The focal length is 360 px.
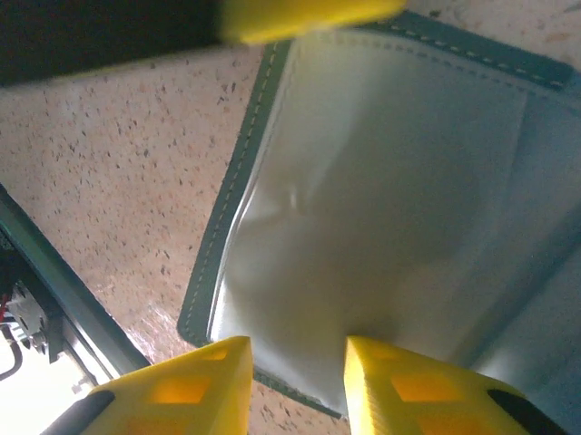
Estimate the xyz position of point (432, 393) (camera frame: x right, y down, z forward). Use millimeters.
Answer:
(26, 32, 65)

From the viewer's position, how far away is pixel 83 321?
0.24m

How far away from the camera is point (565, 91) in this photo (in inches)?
2.56

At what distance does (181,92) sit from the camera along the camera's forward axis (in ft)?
0.41

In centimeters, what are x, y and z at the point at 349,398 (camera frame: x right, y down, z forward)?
(1.4, 4.4, 8.7)

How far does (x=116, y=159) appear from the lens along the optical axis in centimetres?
16.3

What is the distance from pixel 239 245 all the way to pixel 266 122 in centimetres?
3.8

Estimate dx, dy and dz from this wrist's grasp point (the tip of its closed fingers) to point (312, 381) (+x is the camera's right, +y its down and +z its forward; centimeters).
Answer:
(0.5, 1.5, 1.7)

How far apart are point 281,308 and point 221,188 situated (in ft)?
0.14

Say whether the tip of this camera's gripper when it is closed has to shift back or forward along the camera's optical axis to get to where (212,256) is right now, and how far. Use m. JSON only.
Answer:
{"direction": "forward", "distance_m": 0.030}

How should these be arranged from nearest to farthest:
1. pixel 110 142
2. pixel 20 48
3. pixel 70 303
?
pixel 20 48, pixel 110 142, pixel 70 303

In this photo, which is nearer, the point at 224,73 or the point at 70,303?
the point at 224,73

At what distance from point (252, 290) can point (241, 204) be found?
0.03 m

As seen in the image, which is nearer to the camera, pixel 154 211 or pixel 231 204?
pixel 231 204

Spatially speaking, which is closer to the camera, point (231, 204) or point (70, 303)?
point (231, 204)

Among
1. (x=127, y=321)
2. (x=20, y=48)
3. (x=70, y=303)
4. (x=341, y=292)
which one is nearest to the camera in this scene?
(x=20, y=48)

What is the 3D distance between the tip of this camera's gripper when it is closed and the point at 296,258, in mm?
26

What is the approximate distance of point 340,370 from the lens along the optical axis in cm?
10.5

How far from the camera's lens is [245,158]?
108 mm

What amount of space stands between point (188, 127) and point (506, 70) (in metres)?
0.10

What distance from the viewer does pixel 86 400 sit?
61 mm

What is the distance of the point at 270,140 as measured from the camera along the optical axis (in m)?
0.10

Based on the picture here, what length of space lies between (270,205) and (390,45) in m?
0.05

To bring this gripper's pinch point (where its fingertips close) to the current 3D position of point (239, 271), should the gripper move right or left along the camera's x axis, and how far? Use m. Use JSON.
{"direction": "left", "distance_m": 0.018}

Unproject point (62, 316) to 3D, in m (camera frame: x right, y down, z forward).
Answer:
(-0.174, 0.073, 0.267)

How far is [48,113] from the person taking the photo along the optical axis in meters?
0.19

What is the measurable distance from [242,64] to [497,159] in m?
0.07
